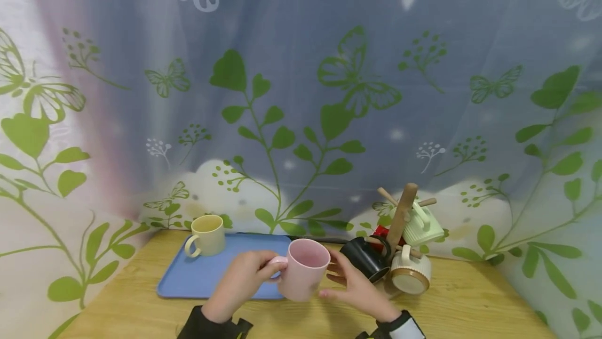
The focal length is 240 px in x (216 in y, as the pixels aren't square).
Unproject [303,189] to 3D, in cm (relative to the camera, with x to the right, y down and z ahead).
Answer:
(0.7, 5.4, 58.7)

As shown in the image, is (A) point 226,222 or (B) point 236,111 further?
(A) point 226,222

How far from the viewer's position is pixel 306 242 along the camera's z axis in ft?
1.452

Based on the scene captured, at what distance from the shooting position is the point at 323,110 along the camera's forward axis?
477mm

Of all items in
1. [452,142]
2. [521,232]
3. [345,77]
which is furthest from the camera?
[521,232]

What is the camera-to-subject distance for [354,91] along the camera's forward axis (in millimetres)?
446

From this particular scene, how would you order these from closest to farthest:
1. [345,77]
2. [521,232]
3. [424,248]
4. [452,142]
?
1. [345,77]
2. [452,142]
3. [521,232]
4. [424,248]

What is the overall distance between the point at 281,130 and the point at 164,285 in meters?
0.478

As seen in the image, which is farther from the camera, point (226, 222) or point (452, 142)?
point (226, 222)

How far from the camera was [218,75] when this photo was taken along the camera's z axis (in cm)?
45.6

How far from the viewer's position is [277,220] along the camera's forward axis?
0.669 metres

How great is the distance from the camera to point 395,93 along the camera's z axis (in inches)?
17.39

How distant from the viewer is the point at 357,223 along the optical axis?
0.668 m

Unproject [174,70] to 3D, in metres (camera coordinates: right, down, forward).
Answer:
(-0.224, -0.196, 0.418)

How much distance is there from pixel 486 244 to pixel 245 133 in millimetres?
677

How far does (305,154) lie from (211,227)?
0.346 meters

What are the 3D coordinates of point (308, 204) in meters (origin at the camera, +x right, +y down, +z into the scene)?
(0.019, 0.101, 0.621)

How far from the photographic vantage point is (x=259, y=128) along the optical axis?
0.508 metres

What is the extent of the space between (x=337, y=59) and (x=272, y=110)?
16.2 cm

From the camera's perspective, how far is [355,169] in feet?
1.792

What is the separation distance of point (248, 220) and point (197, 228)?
135mm

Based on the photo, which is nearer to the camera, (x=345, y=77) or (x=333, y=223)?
(x=345, y=77)

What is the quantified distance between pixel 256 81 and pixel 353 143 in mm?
241
